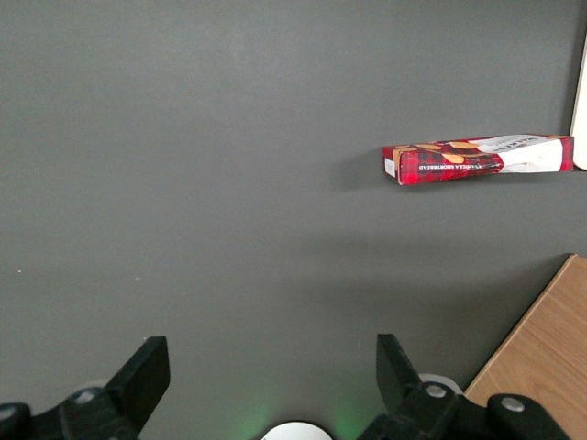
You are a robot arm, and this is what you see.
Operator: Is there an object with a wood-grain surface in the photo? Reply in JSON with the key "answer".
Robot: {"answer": "yes"}
Operator: i need the depth for the long carton near (477, 160)
[centimeters]
Robot: 42.6 cm
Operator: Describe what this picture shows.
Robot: A gripper with black fingers is over a plain grey surface, with a red patterned box and a wood-grain object near the right side.
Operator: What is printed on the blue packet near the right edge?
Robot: The packet is red, not blue.
Operator: Would pixel (530, 126) be more than 36 cm from the camera in this shot? (Y/N)
Robot: Y
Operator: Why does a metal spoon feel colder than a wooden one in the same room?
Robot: Metal conducts heat away from your hand faster than wood does.
